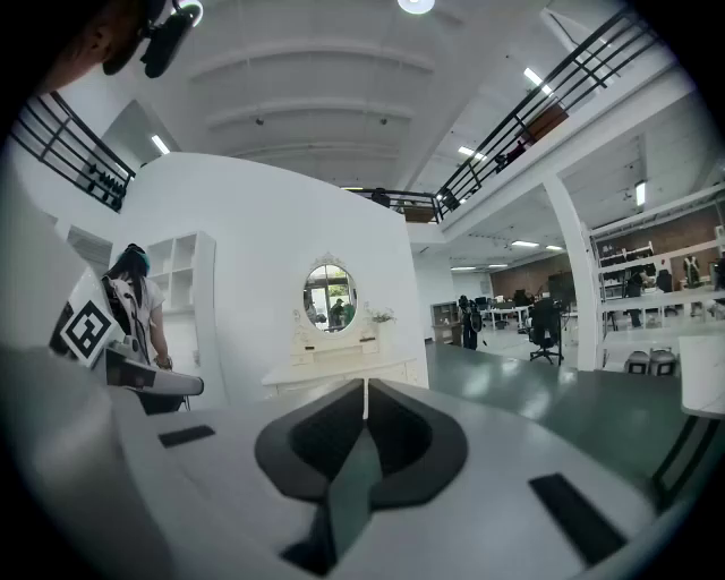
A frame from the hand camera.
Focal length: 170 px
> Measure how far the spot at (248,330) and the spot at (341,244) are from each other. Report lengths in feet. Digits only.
3.3
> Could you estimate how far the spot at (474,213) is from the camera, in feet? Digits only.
8.2
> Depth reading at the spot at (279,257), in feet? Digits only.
4.1
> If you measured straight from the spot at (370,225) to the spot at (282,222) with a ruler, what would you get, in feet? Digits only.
2.5
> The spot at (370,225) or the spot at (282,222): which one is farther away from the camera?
spot at (370,225)
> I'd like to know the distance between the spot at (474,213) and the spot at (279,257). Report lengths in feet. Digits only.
9.9
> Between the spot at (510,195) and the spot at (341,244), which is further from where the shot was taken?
spot at (510,195)
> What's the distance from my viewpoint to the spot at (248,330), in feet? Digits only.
3.7
